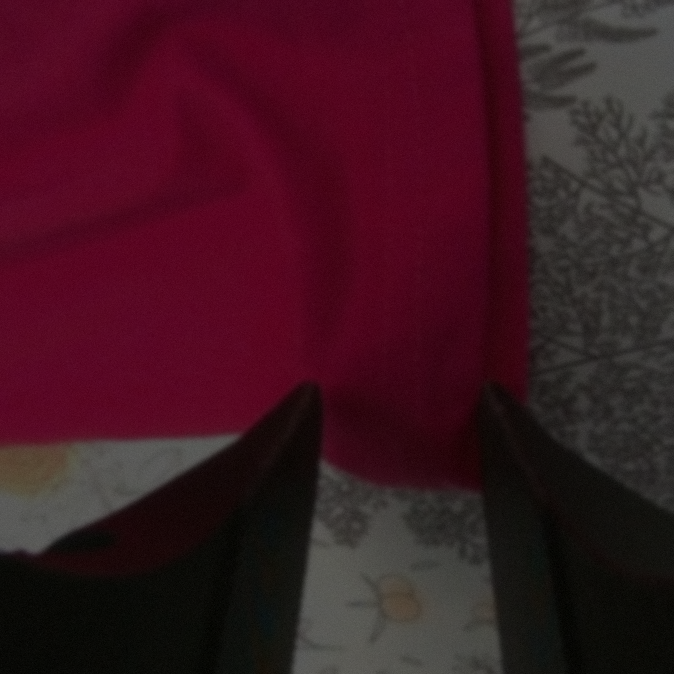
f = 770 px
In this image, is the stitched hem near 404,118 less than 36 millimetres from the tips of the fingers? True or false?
false
